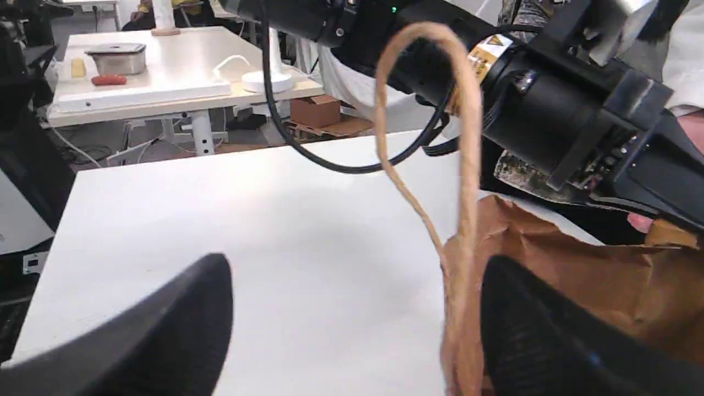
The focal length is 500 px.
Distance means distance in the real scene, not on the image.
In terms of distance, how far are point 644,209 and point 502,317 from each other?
217mm

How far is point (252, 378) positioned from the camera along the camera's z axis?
477 mm

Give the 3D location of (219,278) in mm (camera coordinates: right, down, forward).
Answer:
(-29, 23, 107)

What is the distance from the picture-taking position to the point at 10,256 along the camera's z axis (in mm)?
1585

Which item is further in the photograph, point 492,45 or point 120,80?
point 120,80

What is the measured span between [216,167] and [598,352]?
2.987 feet

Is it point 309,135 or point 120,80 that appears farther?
point 309,135

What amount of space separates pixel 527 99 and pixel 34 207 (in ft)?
5.740

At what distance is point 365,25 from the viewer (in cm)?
30.6

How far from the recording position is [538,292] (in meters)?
0.096

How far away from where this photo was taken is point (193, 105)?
131.0cm

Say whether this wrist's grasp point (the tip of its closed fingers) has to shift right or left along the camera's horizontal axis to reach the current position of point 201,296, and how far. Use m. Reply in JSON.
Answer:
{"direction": "left", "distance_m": 0.030}

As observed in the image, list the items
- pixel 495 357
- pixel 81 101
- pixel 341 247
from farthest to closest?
1. pixel 81 101
2. pixel 341 247
3. pixel 495 357

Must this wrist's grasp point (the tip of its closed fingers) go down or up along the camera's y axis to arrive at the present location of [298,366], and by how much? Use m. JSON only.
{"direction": "down", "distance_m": 0.163}

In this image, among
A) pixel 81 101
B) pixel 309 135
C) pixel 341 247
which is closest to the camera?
pixel 341 247

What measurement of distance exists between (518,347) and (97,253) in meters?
0.693

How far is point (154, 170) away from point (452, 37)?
762 mm

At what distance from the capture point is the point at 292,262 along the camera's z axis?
0.652 m

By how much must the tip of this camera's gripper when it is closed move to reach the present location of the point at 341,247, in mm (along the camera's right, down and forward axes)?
(-20, 78, 561)

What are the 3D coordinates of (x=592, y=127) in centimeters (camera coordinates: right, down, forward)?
(11.8, -2.1, 25.3)

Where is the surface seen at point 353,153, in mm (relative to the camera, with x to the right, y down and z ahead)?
(-6, -30, 987)

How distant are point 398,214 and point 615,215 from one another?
0.307 meters

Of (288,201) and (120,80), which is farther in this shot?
(120,80)

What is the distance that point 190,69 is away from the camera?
1551mm

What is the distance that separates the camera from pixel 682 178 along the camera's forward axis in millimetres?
266

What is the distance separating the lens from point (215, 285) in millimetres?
105

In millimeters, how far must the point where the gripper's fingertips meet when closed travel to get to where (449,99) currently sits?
210
